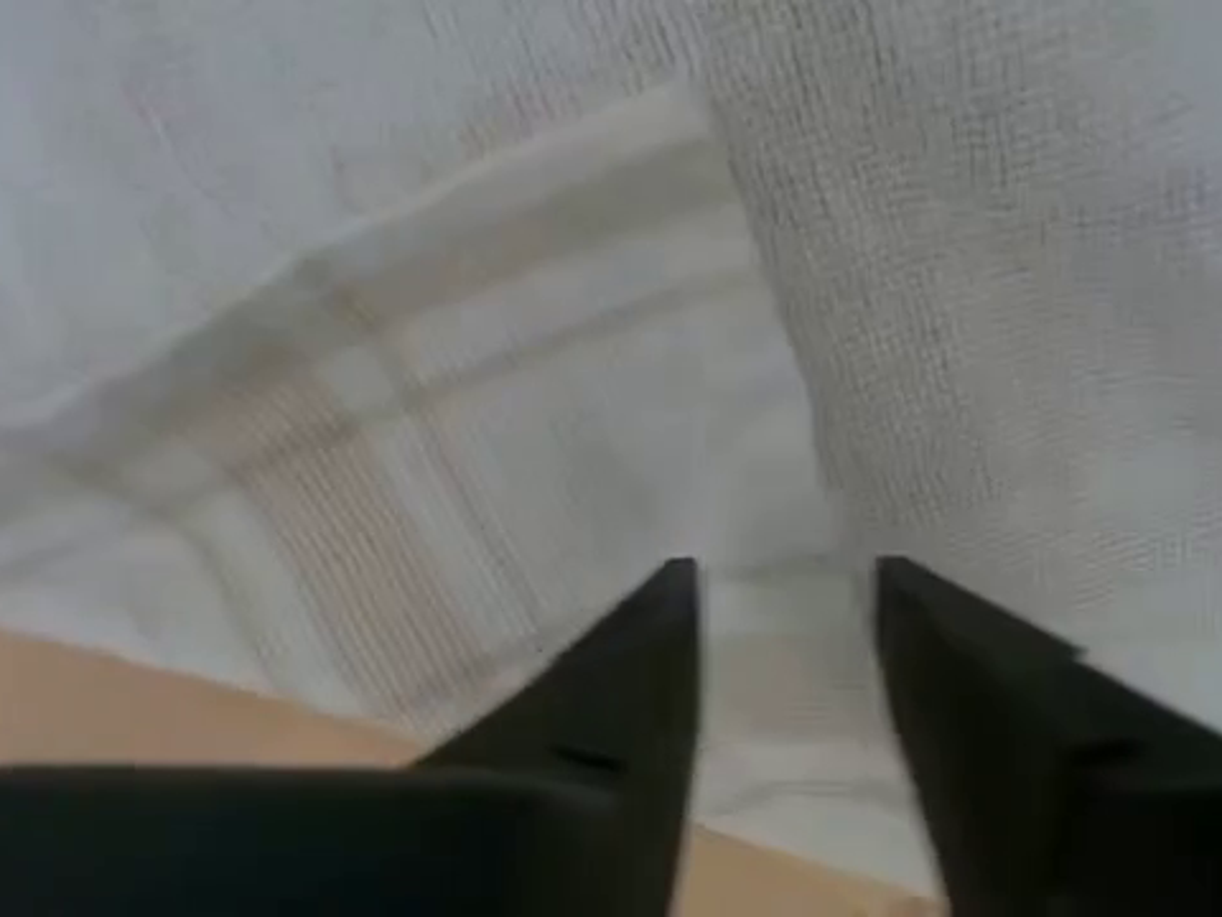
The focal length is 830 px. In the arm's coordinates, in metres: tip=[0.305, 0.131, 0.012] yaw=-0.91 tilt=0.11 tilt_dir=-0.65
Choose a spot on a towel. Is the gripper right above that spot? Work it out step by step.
Towel: pixel (782, 627)
Where the gripper would land: (766, 555)
Gap right in the image ≈ 0.003 m
Gap up in the image ≈ -0.012 m
Image right, in the arm's axes = (cos(yaw), sin(yaw)) = (cos(-0.91), sin(-0.91)) = (0.614, -0.790)
Image up, in the arm's axes = (-sin(yaw), cos(yaw)) = (0.790, 0.614)
Move = gap right × image right + gap up × image up = 0.003 × (0.614, -0.790) + (-0.012) × (0.790, 0.614) = (-0.008, -0.010) m
Target = tip + move = (0.305, 0.131) + (-0.008, -0.010) = (0.297, 0.121) m
Length of the move = √((-0.008)² + (-0.010)²) = 0.013 m
Lined up (within 0.02 m)? 0.013 < 0.02, so yes
